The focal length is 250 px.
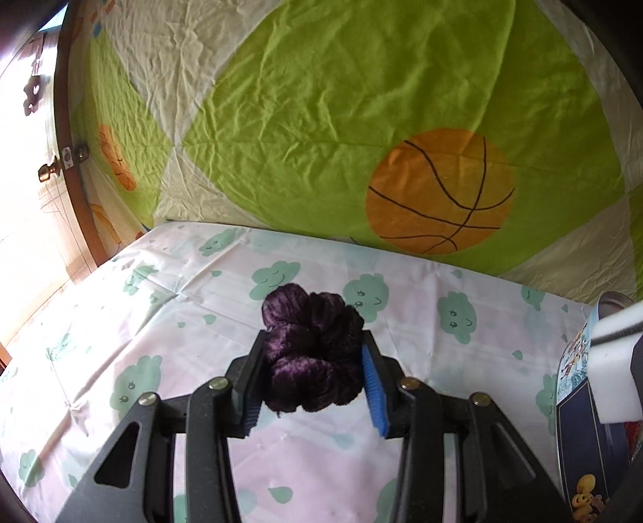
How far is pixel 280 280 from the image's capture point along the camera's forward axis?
256mm

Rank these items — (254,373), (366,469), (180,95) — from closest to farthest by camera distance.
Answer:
(254,373) < (366,469) < (180,95)

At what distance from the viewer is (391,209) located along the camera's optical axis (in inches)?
9.04

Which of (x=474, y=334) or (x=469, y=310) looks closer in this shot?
(x=474, y=334)

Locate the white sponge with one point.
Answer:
(615,370)

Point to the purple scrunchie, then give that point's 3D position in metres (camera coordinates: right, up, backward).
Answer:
(314,354), at (0.000, -0.034, -0.100)

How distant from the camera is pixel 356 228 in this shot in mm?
267

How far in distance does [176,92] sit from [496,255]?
0.430 metres

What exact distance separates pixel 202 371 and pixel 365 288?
0.168 meters

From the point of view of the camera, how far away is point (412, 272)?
0.835 feet

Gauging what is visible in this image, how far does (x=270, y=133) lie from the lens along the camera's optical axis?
0.212m

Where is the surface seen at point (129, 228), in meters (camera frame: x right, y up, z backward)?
(-0.482, 0.121, -0.501)

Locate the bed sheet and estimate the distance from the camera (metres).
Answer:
(121, 322), 0.201 metres

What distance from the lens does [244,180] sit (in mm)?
263

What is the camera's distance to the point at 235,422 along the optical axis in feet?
0.207

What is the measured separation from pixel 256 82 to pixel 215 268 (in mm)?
212

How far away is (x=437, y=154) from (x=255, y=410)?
0.219m

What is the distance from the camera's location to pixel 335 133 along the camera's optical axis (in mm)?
193

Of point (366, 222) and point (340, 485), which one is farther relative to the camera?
point (366, 222)

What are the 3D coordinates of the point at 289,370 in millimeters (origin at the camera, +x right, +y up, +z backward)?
(-9, -36, -88)
